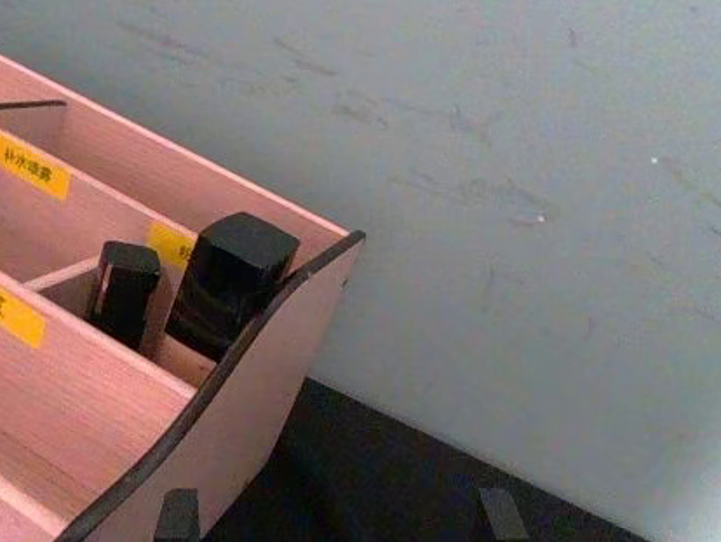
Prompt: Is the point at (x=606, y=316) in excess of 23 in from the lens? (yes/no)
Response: No

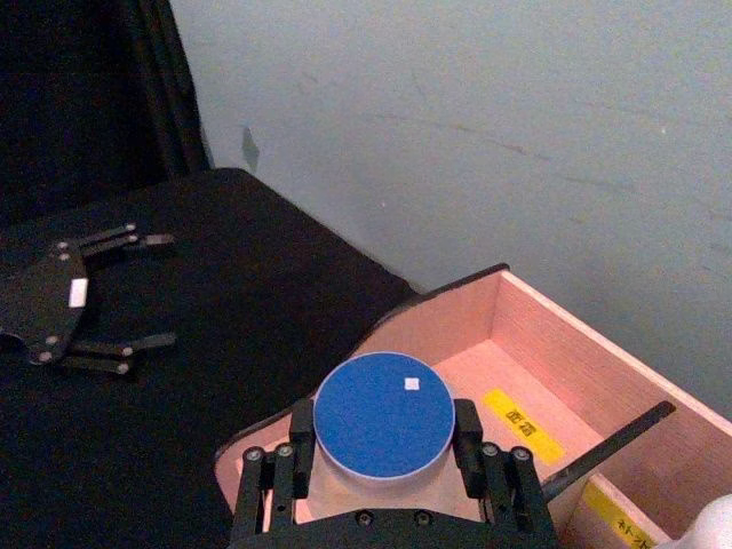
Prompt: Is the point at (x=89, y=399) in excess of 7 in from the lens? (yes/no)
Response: Yes

